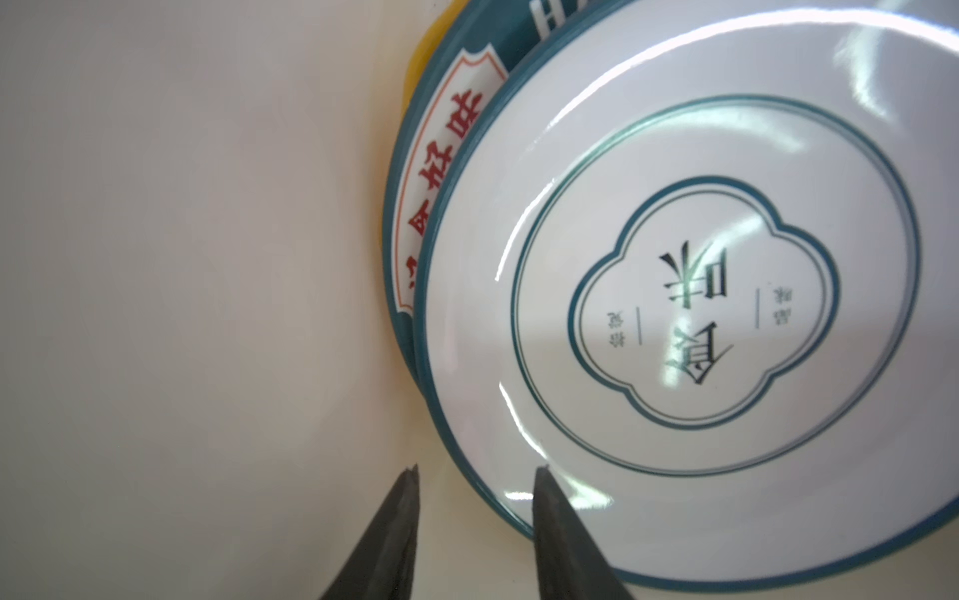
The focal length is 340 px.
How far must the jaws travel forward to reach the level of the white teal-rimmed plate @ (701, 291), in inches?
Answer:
1.7 in
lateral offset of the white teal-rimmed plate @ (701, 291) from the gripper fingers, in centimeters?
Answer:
right by 7.9 cm
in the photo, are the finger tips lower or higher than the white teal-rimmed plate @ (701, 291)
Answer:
lower
